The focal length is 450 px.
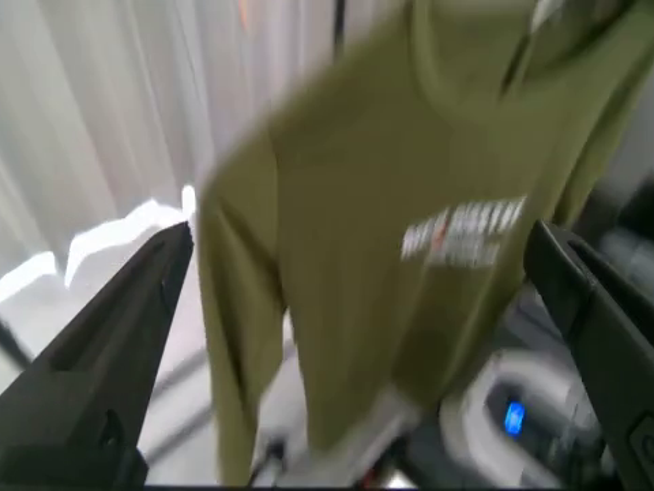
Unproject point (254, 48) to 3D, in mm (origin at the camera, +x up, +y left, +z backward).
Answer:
(681, 251, -1533)

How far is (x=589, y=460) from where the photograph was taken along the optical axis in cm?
38.0

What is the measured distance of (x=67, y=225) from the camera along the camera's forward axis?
1393mm

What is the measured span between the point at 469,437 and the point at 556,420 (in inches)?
3.75

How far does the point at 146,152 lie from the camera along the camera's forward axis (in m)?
1.449

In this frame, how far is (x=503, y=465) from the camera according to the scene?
37.1 centimetres

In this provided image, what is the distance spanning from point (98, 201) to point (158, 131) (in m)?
0.298

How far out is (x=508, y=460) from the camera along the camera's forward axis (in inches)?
14.68

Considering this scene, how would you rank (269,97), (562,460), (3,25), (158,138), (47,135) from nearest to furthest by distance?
(562,460)
(3,25)
(47,135)
(158,138)
(269,97)

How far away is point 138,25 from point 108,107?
243 mm

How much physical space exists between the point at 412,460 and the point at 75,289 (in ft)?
4.161

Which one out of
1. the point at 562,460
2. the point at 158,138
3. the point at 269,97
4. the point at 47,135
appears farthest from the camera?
the point at 269,97

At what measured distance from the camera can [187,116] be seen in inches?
58.36

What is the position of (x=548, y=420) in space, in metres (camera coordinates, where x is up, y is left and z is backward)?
(-0.164, -0.207, -0.414)

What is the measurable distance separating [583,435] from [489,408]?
8.6 cm

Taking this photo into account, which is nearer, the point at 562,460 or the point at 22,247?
the point at 562,460

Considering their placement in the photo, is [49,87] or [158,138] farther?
[158,138]

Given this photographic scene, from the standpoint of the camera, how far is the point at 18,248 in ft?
4.320

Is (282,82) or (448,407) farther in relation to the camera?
(282,82)

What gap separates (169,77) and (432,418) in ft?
4.279

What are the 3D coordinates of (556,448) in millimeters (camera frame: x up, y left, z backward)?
(-179, -203, -391)

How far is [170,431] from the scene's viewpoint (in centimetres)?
105.9

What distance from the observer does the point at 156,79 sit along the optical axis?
4.369ft
